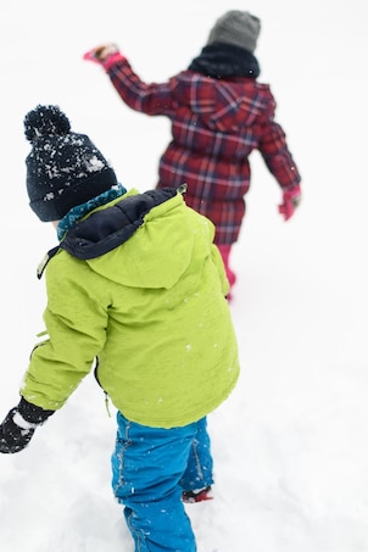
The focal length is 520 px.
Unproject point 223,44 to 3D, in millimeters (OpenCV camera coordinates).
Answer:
(183, -1075, 2422)

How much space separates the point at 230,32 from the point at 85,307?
5.56 feet

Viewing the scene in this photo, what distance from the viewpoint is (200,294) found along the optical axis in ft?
4.60

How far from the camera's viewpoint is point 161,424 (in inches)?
57.3

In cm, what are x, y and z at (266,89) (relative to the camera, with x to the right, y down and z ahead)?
(39, -89, 250)

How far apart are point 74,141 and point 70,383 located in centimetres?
63

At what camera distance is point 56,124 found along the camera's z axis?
1.30 metres

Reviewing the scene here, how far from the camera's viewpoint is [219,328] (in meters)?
1.49

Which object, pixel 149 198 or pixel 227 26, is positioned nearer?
pixel 149 198

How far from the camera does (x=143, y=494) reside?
157cm

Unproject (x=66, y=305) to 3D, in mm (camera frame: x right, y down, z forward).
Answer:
(-291, 72, 1264)

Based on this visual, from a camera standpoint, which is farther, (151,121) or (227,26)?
(151,121)

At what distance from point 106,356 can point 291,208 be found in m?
1.73

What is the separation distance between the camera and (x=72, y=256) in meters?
1.26

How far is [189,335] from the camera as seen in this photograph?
1.39 m

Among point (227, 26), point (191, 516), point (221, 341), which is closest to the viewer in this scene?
point (221, 341)

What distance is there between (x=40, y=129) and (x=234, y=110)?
1.35 m

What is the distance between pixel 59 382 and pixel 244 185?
1677 millimetres

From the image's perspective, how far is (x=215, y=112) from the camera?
2445 millimetres

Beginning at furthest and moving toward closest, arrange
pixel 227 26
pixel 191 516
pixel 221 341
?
pixel 227 26, pixel 191 516, pixel 221 341

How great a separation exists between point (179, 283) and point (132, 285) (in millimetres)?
144

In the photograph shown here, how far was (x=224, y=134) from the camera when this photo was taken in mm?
2516

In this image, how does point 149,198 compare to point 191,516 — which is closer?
point 149,198
